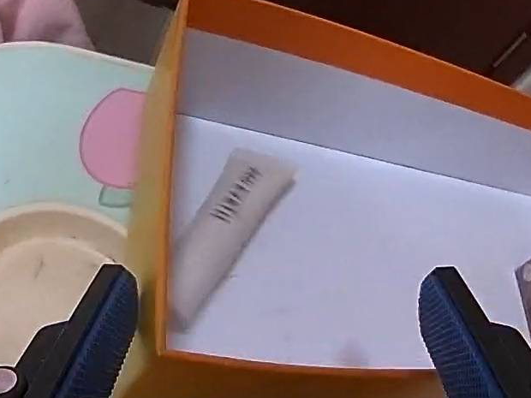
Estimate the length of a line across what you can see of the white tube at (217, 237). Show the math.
True span ≈ 2.2 cm
Edge pixels: (192, 220), (241, 254)
Span in pixels = √((241 − 192)² + (254 − 220)²) = 60 px
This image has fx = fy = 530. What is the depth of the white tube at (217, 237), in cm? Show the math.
Distance = focal length × true span ÷ span in pixels = 530 × 2.2 ÷ 60 = 19.4 cm
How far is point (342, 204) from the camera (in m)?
0.228
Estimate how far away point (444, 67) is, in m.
0.206
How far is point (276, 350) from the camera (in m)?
0.176
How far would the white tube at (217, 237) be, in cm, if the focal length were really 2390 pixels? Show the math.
Distance = focal length × true span ÷ span in pixels = 2390 × 2.2 ÷ 60 = 87.6 cm
